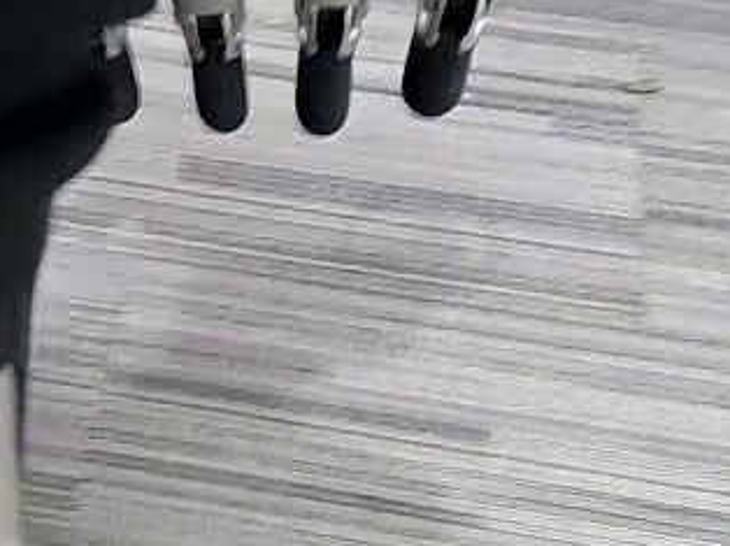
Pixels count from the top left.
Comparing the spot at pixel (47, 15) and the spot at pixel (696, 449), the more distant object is the spot at pixel (696, 449).
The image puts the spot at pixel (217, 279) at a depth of 62.4 cm.
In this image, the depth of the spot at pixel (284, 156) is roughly 67.6 cm.
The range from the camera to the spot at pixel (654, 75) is 77.0 cm.
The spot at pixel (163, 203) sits 64.3 cm from the camera.
